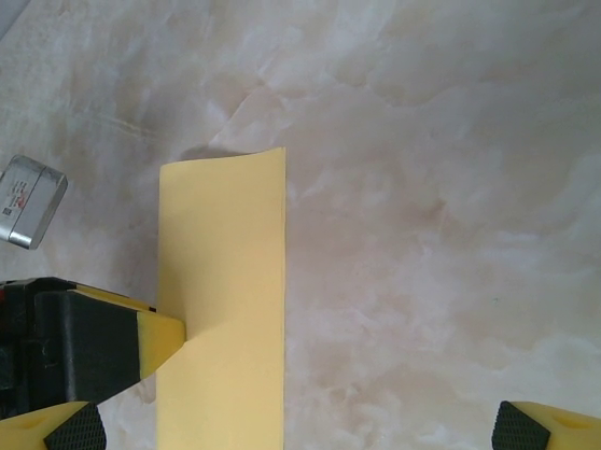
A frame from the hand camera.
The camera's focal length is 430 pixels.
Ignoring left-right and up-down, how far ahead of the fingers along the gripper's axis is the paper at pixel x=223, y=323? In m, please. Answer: 0.138 m
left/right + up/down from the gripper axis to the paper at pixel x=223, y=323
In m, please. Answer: left by 0.043 m and down by 0.067 m
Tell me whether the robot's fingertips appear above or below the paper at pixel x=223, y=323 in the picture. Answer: below
